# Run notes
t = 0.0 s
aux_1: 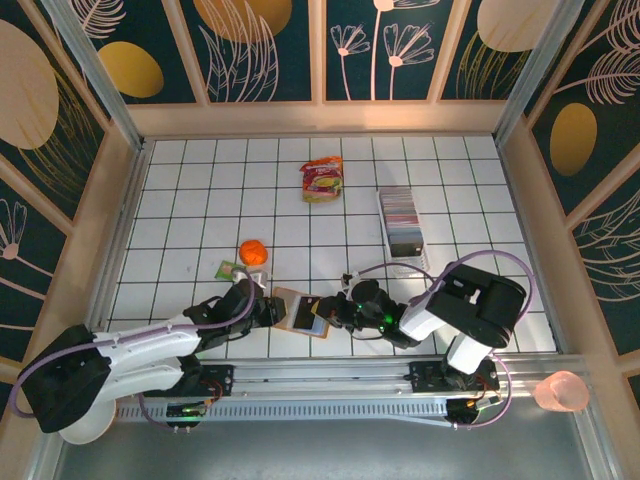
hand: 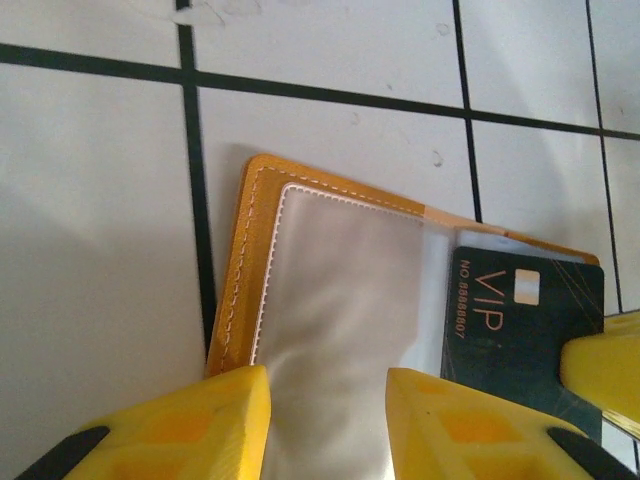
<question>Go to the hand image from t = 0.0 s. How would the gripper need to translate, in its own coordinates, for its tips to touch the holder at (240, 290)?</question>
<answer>left by 2.0 centimeters, up by 1.9 centimeters and forward by 1.2 centimeters</answer>
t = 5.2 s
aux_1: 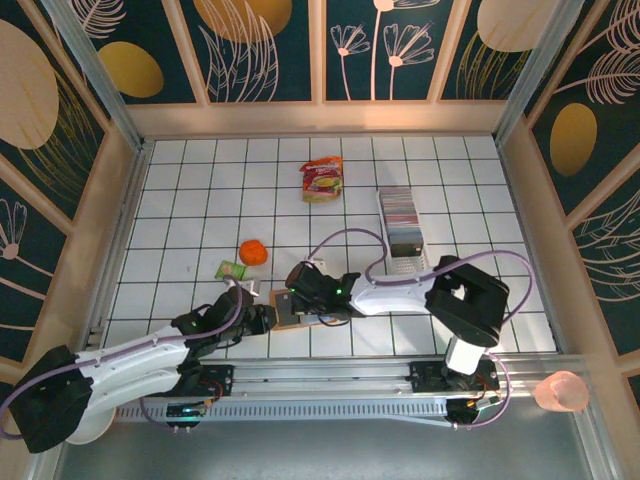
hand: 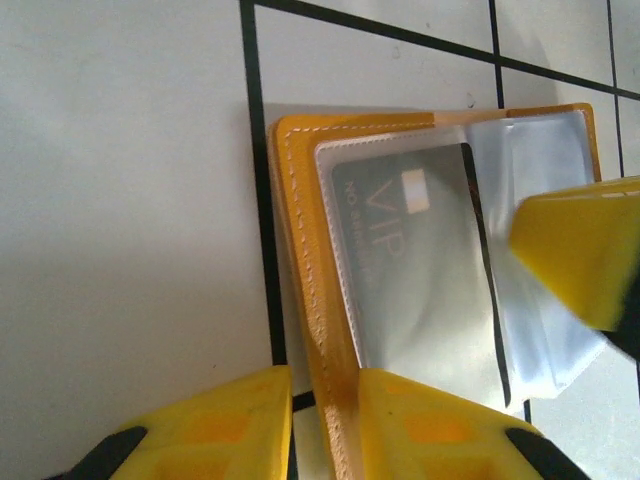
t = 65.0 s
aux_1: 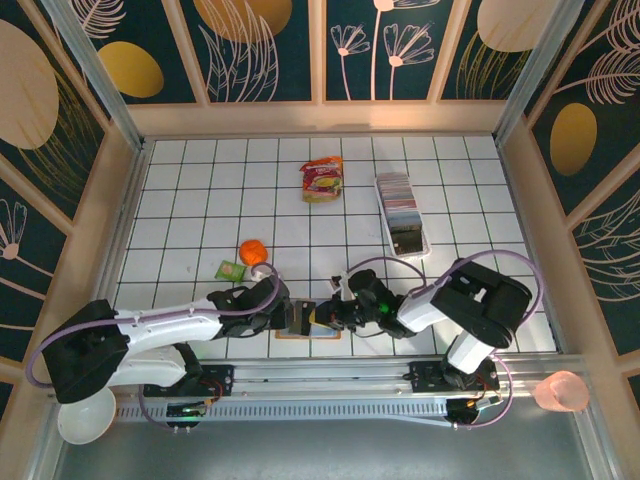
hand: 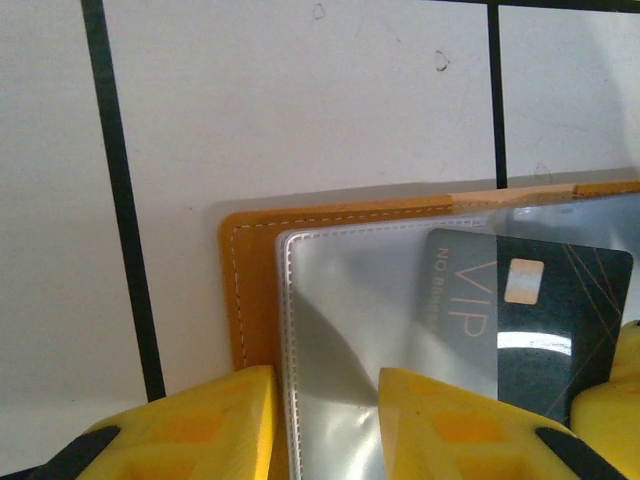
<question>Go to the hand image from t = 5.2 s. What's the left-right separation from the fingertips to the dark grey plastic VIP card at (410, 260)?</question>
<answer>right by 2.3 centimeters</answer>
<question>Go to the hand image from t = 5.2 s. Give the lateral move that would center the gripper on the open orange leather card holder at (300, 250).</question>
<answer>left by 0.5 centimeters</answer>
